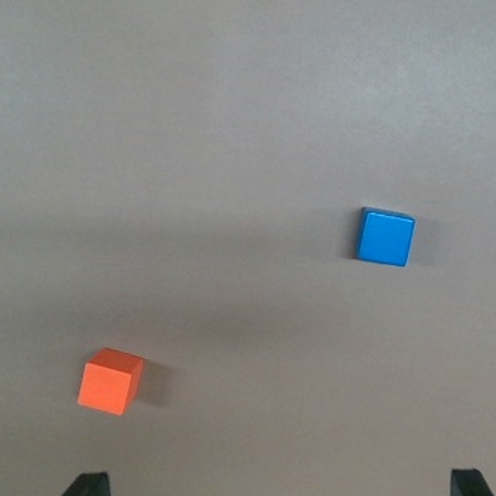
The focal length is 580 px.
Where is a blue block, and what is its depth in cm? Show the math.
Position in the image: (386, 231)
Edges: (380, 263), (389, 212)
Apparent size = sqrt((389 - 380)^2 + (263 - 212)^2) = 52 px
Real size: about 5.2 cm
Depth = focal length * real size / apparent size = 580 * 5.2 / 52 = 58.0 cm
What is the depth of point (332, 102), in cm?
59.9
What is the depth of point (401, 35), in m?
0.585
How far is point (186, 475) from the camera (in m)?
0.687
